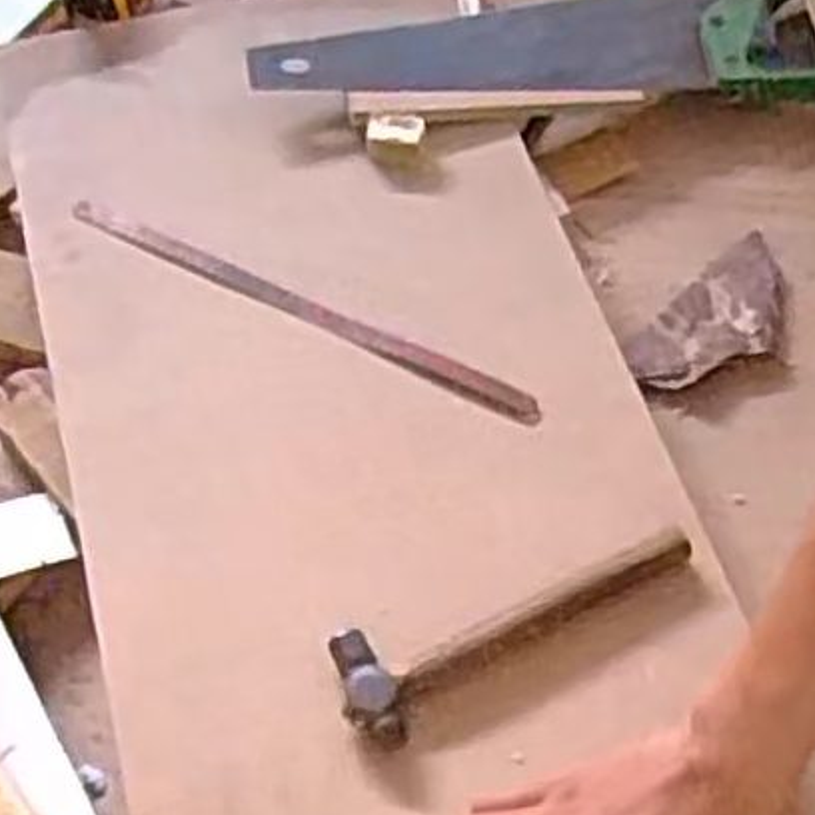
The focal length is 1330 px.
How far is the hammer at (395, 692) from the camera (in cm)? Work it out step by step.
Edges: (331, 662), (691, 552)
Physical size parallel to the image plane ≈ 18.4 cm
Apparent size = sqrt((691 - 331)^2 + (662 - 552)^2) = 376 px
Distance = focal length * physical size / apparent size = 1330 * 18.4 / 376 = 65.1 cm
